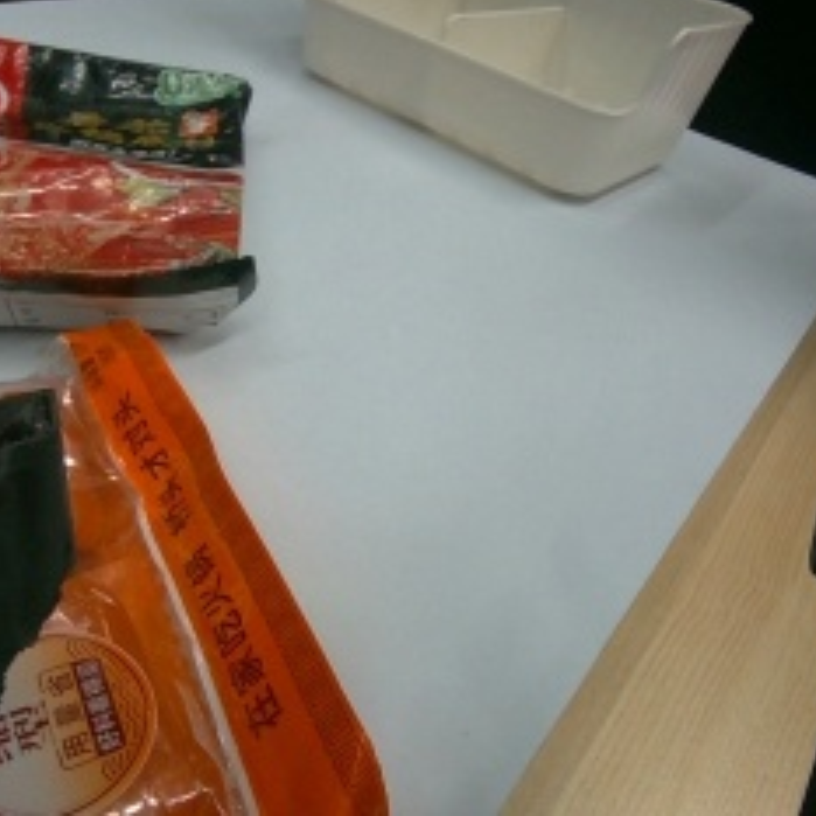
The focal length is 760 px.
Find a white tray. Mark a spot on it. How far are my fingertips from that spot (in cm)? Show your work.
Where the fingertips would meet: pixel (436, 446), depth ≈ 11.4 cm
White tray: pixel (541, 141), depth ≈ 39.2 cm
Forward = object depth - fingertip depth = 39.2 - 11.4 = 27.8 cm
Right of the fingertips ≈ 7.8 cm
Down from the fingertips ≈ -13.9 cm
Total distance = sqrt(forward^2 + right^2 + down^2) = sqrt(27.8^2 + 7.8^2 + (-13.9)^2) = 32.0 cm
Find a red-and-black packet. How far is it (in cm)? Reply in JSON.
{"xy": [15, 173], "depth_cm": 25.2}
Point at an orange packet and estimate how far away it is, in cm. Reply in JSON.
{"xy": [194, 555], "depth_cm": 17.0}
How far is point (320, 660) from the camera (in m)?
0.142
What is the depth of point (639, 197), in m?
0.427
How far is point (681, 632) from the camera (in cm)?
22.8
